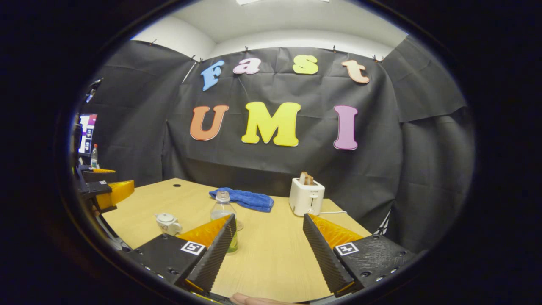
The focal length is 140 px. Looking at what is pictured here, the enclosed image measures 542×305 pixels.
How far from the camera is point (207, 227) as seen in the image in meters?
0.100

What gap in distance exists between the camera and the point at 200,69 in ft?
3.340

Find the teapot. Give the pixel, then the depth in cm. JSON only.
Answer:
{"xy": [168, 223], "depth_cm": 23.9}

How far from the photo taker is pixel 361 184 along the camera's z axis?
664 millimetres

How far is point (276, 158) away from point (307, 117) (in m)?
0.330

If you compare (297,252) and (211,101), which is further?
(211,101)

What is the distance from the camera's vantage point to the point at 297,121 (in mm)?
774

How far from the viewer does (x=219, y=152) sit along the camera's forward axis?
0.864 meters

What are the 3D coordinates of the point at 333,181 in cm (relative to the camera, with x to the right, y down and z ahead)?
(36.1, 17.3, 73.3)

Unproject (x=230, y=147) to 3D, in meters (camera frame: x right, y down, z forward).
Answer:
(-0.272, -0.063, 0.851)

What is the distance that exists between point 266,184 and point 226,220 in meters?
0.697

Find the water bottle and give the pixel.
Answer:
(222, 212)

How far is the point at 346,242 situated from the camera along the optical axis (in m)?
0.072

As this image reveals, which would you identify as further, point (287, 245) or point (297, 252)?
point (287, 245)

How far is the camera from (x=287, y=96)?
81.1 cm

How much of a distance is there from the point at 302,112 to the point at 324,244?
31.61 inches

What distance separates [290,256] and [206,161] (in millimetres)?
840

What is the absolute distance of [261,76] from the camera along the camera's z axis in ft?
2.838

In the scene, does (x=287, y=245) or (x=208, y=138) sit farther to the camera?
(x=208, y=138)
